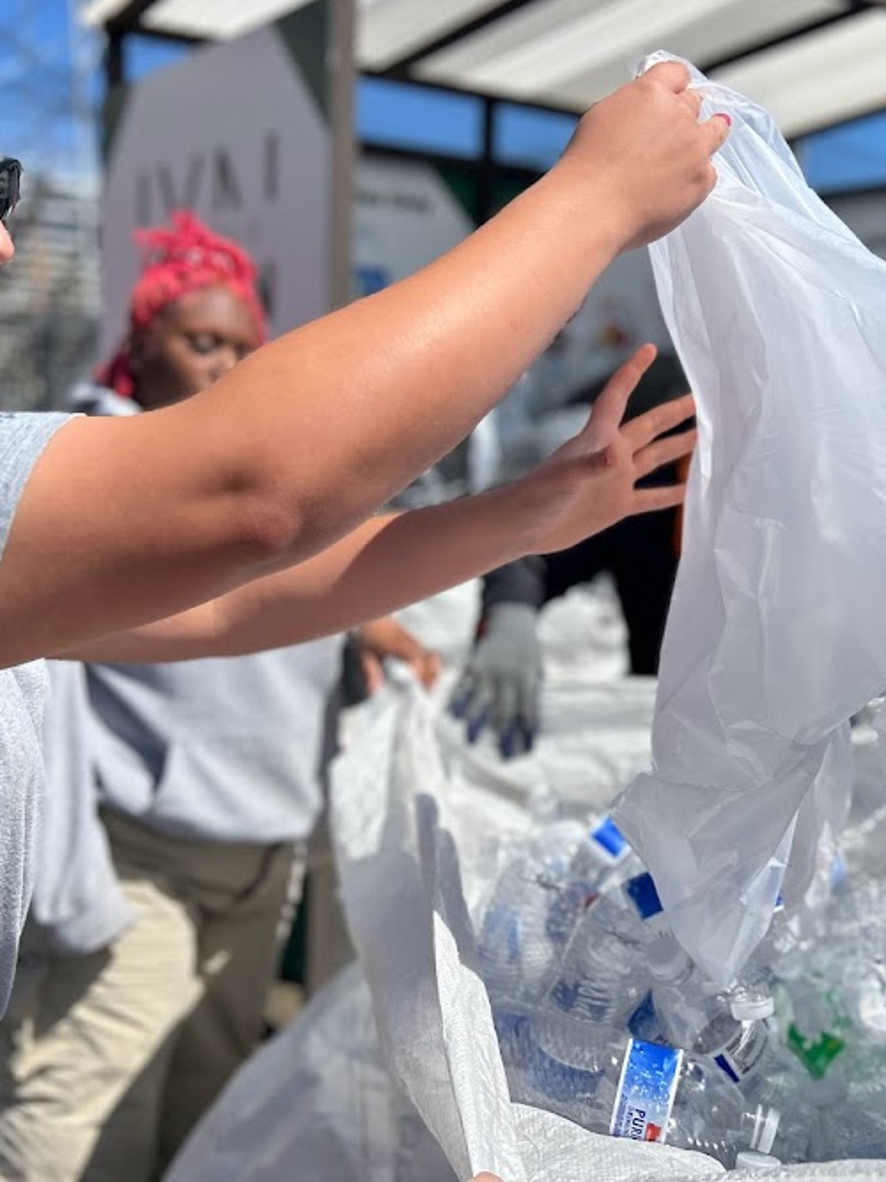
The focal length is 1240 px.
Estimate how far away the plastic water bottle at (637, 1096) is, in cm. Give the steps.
Endpoints: (499, 1043), (779, 1130)
Actual span: about 27.3 cm
Span in the image = sqrt((779 - 499)^2 + (1130 - 1043)^2) = 293 px
Depth = focal length * actual span / span in the image = 1240 * 27.3 / 293 = 115.5 cm
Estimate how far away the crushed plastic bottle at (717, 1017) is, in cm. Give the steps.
Endpoints: (645, 959), (772, 1032)
Actual span: about 13.9 cm
Span in the image = sqrt((772 - 645)^2 + (1032 - 959)^2) = 146 px
Depth = focal length * actual span / span in the image = 1240 * 13.9 / 146 = 118.1 cm
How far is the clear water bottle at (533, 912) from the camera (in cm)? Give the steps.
Endpoints: (567, 820), (495, 1004)
Actual span: about 21.1 cm
Span in the image = sqrt((567 - 495)^2 + (1004 - 820)^2) = 198 px
Depth = focal length * actual span / span in the image = 1240 * 21.1 / 198 = 132.1 cm
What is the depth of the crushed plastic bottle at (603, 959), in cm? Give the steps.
Endpoints: (645, 872), (585, 1021)
Actual span: about 16.3 cm
Span in the image = sqrt((645 - 585)^2 + (1021 - 872)^2) = 161 px
Depth = focal length * actual span / span in the image = 1240 * 16.3 / 161 = 125.5 cm
